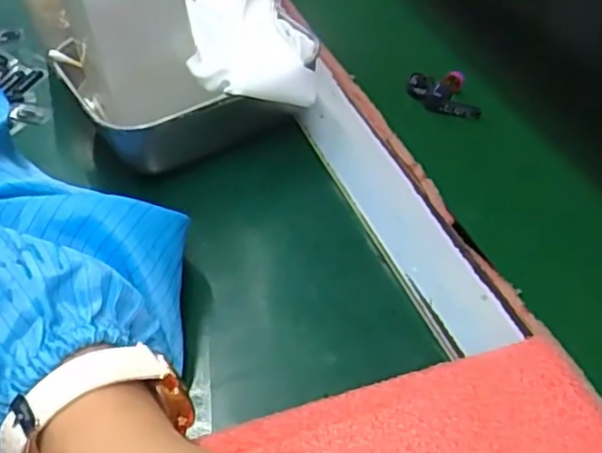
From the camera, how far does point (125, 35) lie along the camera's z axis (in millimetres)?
337

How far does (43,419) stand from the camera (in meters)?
0.198

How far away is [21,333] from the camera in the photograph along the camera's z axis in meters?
0.214

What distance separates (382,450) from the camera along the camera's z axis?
0.238 meters

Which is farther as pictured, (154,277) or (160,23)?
(160,23)

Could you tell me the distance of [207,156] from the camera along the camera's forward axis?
366mm

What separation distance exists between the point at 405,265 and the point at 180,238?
0.355 feet

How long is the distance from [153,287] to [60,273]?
1.81 inches

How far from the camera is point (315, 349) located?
0.281 m

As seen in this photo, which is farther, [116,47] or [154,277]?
[116,47]

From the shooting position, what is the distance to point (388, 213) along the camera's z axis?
33.5 cm

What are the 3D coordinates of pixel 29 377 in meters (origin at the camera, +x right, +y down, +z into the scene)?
(-0.089, 0.049, 0.210)

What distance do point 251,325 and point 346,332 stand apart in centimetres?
4.3

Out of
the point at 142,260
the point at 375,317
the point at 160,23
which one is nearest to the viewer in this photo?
the point at 142,260

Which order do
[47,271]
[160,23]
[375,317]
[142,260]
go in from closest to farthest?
1. [47,271]
2. [142,260]
3. [375,317]
4. [160,23]

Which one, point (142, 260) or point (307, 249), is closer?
point (142, 260)

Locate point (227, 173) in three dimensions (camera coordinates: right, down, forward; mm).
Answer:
(-41, -29, 357)

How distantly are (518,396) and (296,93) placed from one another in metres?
0.184

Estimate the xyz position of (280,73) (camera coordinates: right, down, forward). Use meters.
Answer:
(-0.011, -0.081, 0.339)

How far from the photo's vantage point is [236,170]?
36.0 cm

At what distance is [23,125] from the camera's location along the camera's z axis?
39.2cm

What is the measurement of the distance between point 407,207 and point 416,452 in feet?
0.448
